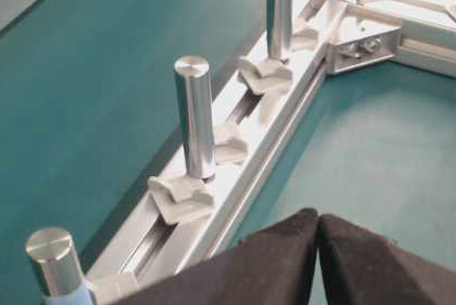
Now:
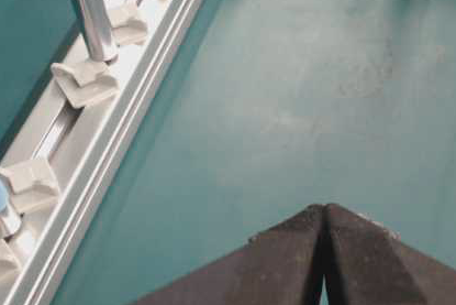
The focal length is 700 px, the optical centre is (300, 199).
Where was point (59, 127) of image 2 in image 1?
[148, 243]
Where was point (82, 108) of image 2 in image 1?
[176, 224]
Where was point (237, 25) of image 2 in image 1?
[331, 154]
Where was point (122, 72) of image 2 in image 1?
[219, 190]
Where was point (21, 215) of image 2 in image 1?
out of view
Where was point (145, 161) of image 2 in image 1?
hidden
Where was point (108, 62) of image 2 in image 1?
[205, 179]
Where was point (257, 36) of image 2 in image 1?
[351, 166]
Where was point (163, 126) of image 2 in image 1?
hidden
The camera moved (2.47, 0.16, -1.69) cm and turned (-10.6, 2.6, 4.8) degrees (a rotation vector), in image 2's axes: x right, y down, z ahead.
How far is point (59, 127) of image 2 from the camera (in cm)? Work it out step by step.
In image 1: (148, 243)
Lens distortion: small
Corrected for the turn = (148, 243) rotated by (10.6, -2.6, -4.8) degrees = (112, 127)
Shift in x = 112 - 59 = 53 px
Pixels from centre = 112 - 300 = -188 px
Depth = (focal length * move right - pixels from centre * move ahead) / shift = (700 * 2.47 - (-188) * (-1.69)) / 53 = (1729 - 317.72) / 53 = 1411.28 / 53 = 26.6 cm
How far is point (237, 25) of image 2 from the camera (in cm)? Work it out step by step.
In image 1: (331, 154)
Lens distortion: small
Corrected for the turn = (331, 154) rotated by (10.6, -2.6, -4.8) degrees = (290, 20)
Shift in x = 290 - 237 = 53 px
Pixels from centre = 290 - 300 = -10 px
Depth = (focal length * move right - pixels from centre * move ahead) / shift = (700 * 2.47 - (-10) * (-1.69)) / 53 = (1729 - 16.9) / 53 = 1712.1 / 53 = 32.3 cm
